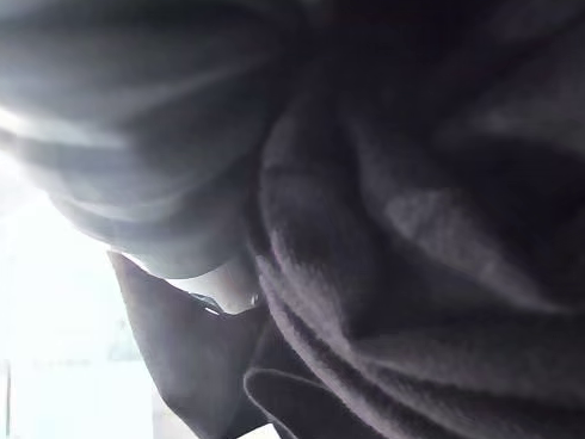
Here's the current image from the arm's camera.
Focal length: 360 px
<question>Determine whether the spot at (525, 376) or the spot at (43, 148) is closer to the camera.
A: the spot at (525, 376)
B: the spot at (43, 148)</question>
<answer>A</answer>
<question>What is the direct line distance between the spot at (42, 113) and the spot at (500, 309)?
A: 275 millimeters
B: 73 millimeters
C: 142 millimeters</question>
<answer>B</answer>
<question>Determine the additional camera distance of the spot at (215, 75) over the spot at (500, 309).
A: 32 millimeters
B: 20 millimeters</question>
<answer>B</answer>
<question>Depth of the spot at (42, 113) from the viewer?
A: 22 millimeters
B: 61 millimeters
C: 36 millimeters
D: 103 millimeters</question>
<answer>B</answer>
